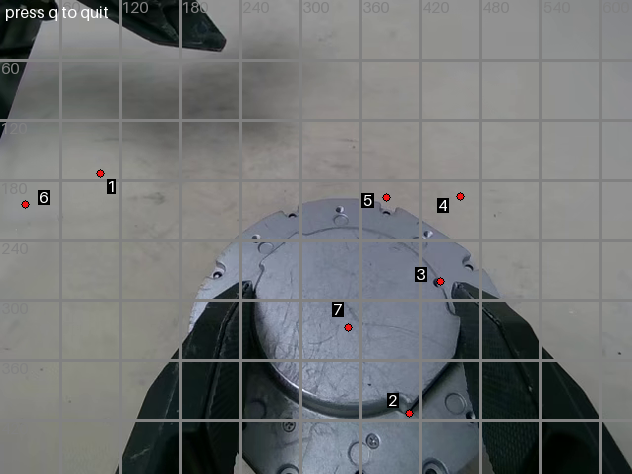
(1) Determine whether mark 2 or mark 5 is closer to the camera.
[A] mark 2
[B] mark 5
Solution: A
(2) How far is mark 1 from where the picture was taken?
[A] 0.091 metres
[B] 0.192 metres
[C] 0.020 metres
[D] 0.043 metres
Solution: B
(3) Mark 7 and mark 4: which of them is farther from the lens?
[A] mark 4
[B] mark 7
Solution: A
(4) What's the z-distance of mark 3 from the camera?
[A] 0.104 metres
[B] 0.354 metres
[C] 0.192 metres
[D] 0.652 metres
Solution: A
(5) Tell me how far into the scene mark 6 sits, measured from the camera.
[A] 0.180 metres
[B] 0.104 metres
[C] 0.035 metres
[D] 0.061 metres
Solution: A
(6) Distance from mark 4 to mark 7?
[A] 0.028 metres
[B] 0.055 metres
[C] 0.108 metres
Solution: C
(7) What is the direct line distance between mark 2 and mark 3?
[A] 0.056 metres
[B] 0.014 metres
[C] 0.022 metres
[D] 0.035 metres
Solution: D
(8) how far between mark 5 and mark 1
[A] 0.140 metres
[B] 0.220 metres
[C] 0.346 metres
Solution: A
